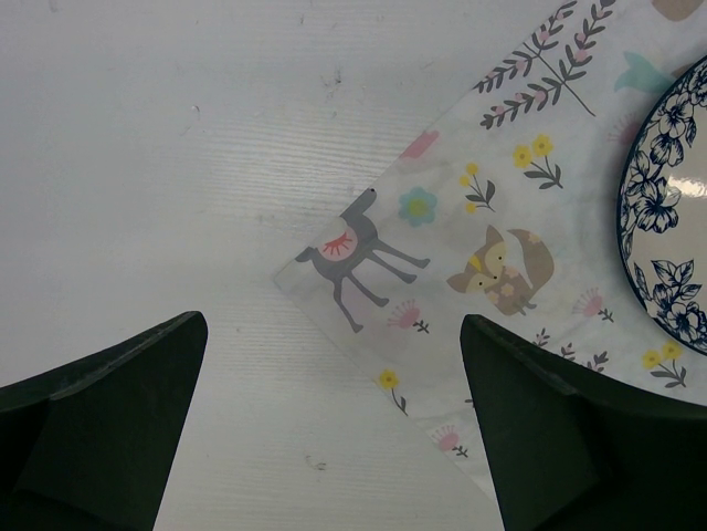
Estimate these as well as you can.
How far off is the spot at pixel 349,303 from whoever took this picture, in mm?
Approximately 302mm

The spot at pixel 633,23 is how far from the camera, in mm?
Approximately 272mm

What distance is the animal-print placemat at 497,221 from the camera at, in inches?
Approximately 11.5in

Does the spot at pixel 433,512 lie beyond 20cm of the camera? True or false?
True

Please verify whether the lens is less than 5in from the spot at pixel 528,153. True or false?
False

